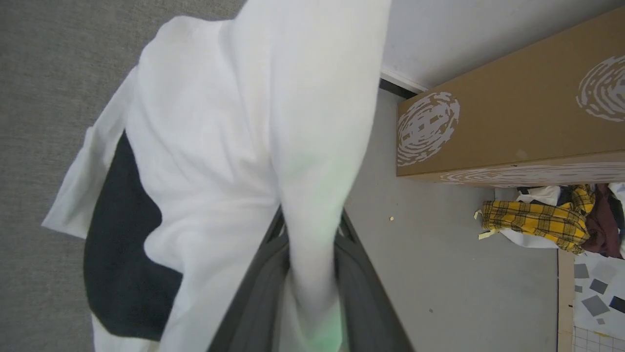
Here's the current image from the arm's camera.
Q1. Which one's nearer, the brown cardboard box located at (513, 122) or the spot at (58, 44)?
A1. The closer one is the spot at (58, 44).

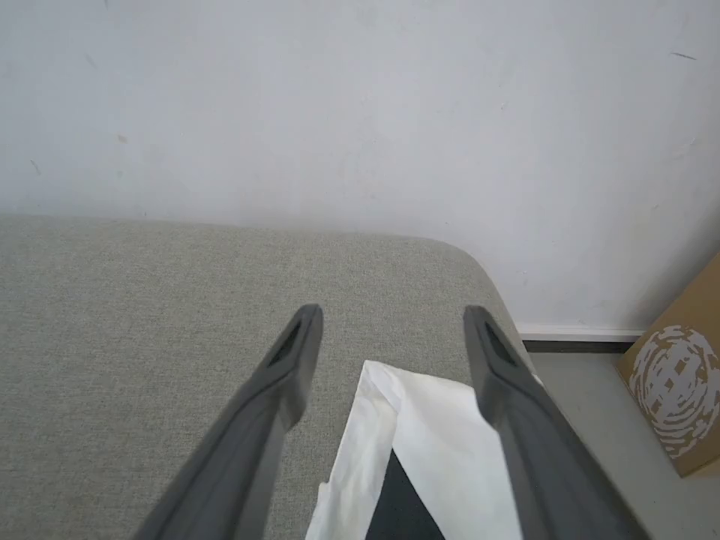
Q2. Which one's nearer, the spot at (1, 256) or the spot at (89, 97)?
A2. The closer one is the spot at (1, 256).

